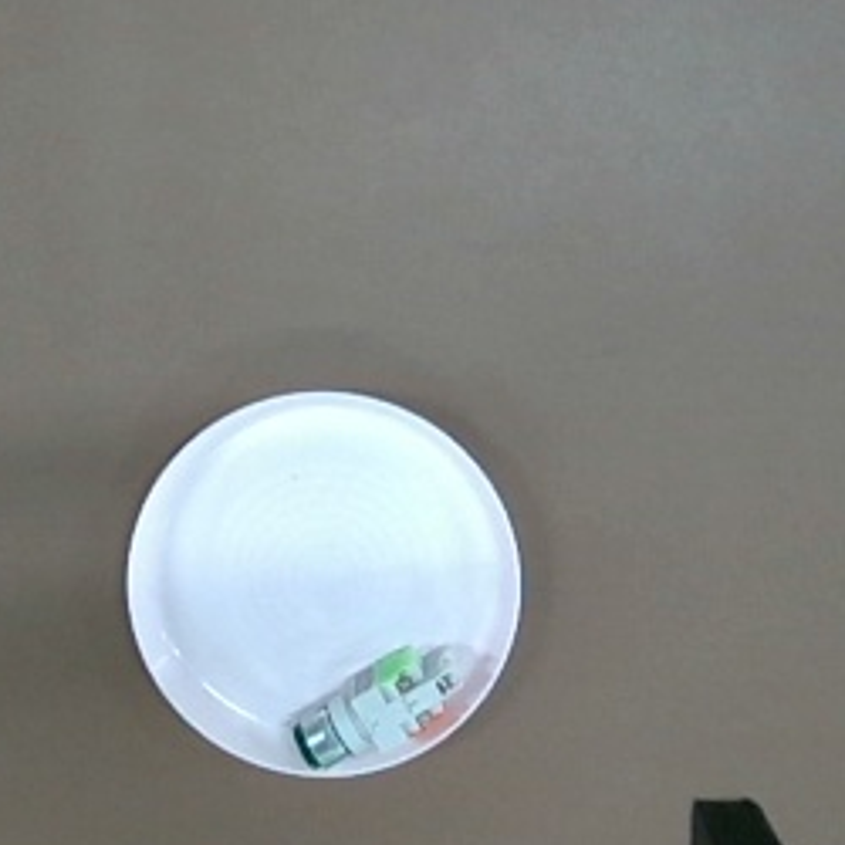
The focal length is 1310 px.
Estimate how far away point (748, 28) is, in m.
0.606
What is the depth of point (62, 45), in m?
0.612
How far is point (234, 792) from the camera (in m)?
0.643
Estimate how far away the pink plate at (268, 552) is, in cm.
61.5
